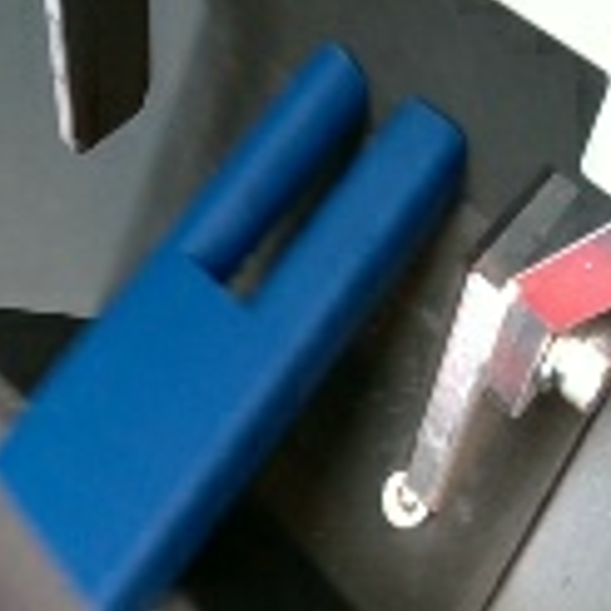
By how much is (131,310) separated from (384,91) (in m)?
0.066

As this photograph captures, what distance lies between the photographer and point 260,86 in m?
0.198

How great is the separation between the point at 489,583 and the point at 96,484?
3.33 inches

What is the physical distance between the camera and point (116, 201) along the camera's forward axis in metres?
0.226

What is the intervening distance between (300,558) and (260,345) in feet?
0.175

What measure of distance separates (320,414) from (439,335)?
0.031 metres

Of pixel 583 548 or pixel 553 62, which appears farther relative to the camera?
pixel 583 548

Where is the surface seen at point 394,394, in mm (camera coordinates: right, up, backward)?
(20, -15, -178)

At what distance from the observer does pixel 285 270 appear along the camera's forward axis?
0.152 meters

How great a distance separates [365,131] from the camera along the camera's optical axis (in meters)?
0.184

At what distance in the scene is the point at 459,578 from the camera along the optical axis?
0.555 ft

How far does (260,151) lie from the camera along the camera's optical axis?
6.55 inches

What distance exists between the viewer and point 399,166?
0.160m

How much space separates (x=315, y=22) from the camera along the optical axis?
180 mm

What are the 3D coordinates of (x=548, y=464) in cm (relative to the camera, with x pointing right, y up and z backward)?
(4.9, -2.4, -16.3)

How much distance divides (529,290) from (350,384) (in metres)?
0.081

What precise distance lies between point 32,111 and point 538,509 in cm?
17.4

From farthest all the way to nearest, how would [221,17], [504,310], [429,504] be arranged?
1. [221,17]
2. [429,504]
3. [504,310]

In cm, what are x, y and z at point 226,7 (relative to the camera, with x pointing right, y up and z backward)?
(-2.0, 5.6, -20.1)

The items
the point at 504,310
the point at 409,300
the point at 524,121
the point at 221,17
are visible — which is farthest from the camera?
the point at 221,17

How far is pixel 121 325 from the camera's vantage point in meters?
0.149

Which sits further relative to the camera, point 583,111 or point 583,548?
point 583,548

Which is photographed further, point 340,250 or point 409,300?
point 409,300
